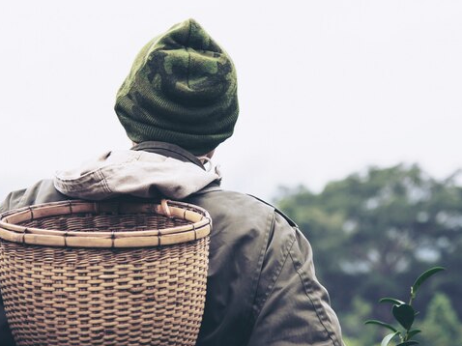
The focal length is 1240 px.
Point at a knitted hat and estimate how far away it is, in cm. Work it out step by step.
Pixel: (180, 91)
Opposite edges: (163, 140), (201, 27)
Size in the image = √((201 − 163)² + (140 − 27)²) = 119 px
Actual size ≈ 22.3 cm
Depth = focal length × actual size / size in the image = 1240 × 22.3 / 119 = 232.4 cm
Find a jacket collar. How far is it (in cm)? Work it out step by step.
Pixel: (168, 151)
Opposite edges: (134, 145), (203, 164)
Size in the image = √((203 − 134)² + (164 − 145)²) = 72 px
Actual size ≈ 13.3 cm
Depth = focal length × actual size / size in the image = 1240 × 13.3 / 72 = 229.1 cm
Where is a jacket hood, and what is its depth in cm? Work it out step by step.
Pixel: (134, 176)
Opposite edges: (53, 180), (219, 174)
Size in the image = √((219 − 53)² + (180 − 174)²) = 166 px
Actual size ≈ 28.2 cm
Depth = focal length × actual size / size in the image = 1240 × 28.2 / 166 = 210.7 cm
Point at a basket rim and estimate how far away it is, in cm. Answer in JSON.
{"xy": [104, 238], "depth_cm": 186.1}
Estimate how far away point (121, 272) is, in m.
1.89
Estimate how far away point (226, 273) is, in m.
2.13
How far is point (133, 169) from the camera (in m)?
2.08
